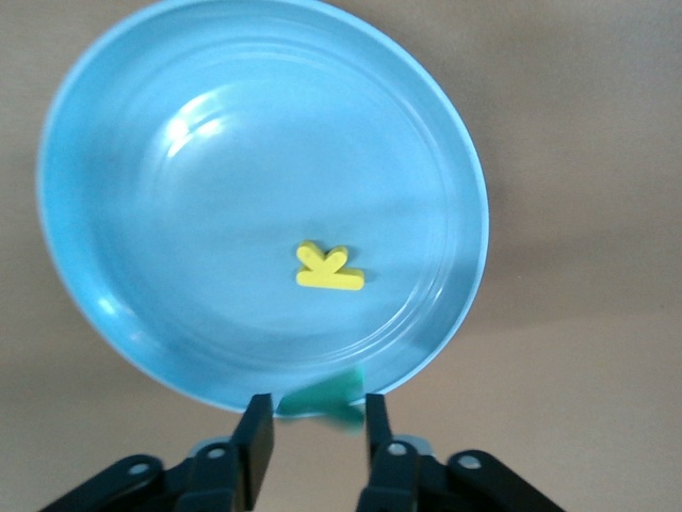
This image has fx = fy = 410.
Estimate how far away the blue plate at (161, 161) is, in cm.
17.6
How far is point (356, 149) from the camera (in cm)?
17.9
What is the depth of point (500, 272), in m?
0.208
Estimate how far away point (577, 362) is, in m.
0.228
